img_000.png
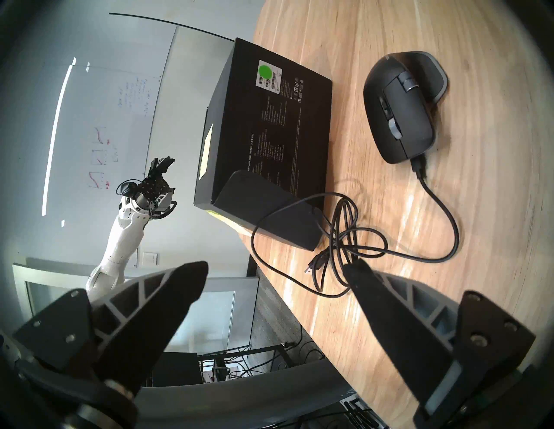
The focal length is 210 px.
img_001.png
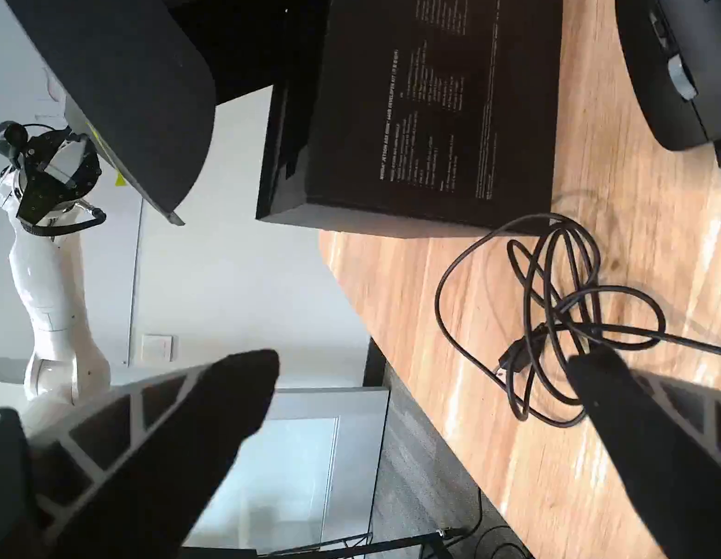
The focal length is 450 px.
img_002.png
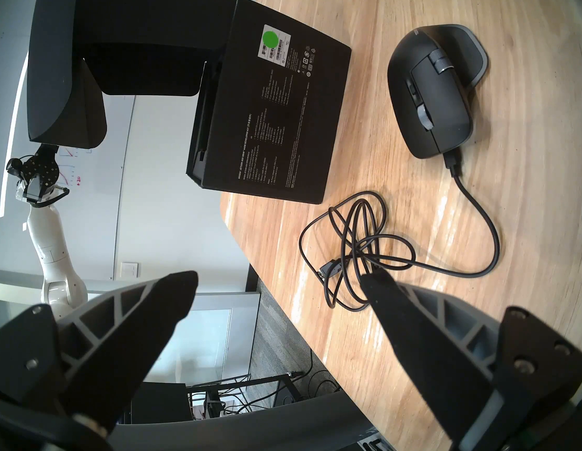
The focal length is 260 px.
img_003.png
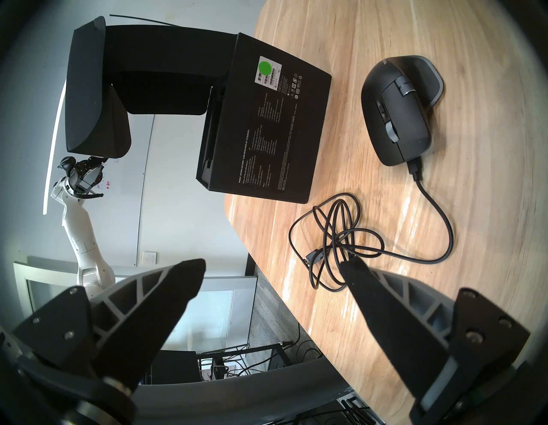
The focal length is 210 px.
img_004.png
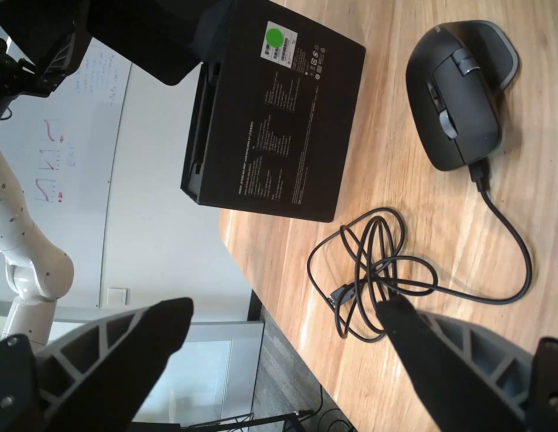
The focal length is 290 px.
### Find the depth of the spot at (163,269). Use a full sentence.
In this image, the depth of the spot at (163,269) is roughly 2026mm.

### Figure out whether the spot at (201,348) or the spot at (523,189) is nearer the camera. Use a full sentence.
Looking at the spot at (523,189) and the spot at (201,348), what sits nearer the lens is the spot at (523,189).

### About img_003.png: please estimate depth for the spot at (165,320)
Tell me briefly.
The depth of the spot at (165,320) is 74mm.

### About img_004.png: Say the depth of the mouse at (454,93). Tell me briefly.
The mouse at (454,93) sits 165mm from the camera.

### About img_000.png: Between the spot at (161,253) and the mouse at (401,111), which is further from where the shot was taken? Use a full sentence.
Between the mouse at (401,111) and the spot at (161,253), the one lying at greater depth is the spot at (161,253).

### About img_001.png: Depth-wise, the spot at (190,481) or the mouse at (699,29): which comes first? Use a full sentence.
Of the spot at (190,481) and the mouse at (699,29), the shallower in depth is the spot at (190,481).

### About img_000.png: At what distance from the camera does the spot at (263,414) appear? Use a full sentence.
The distance from the camera to the spot at (263,414) comes out to 360mm.

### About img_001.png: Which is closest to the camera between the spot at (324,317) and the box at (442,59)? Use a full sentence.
Weighing the spot at (324,317) against the box at (442,59) for camera distance, the nearer is the box at (442,59).

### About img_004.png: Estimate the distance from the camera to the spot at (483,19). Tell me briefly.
From the lens, the spot at (483,19) is about 181mm away.

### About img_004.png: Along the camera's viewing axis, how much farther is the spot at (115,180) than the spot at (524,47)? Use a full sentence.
Relative to the camera, the spot at (115,180) is deeper than the spot at (524,47) by 1695mm.

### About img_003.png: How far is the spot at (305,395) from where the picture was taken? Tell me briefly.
The spot at (305,395) is at a depth of 408mm.

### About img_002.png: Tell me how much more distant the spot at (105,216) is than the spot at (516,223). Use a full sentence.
The range offset of the spot at (105,216) beyond the spot at (516,223) is 1579mm.

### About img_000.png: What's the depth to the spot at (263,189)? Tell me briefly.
The spot at (263,189) is at a depth of 231mm.

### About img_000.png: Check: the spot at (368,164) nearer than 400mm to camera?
Yes.

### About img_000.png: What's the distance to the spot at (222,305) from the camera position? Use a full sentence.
The camera sees the spot at (222,305) at a depth of 2227mm.

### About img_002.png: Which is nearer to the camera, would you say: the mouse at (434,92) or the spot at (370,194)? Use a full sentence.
Of the mouse at (434,92) and the spot at (370,194), the one in front from the camera's view is the mouse at (434,92).

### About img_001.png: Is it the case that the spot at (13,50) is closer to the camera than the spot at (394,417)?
Yes.

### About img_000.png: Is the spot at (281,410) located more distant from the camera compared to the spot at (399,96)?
Yes.

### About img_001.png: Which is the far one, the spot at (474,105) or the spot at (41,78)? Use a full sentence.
Of the spot at (474,105) and the spot at (41,78), the more remote from the camera is the spot at (41,78).

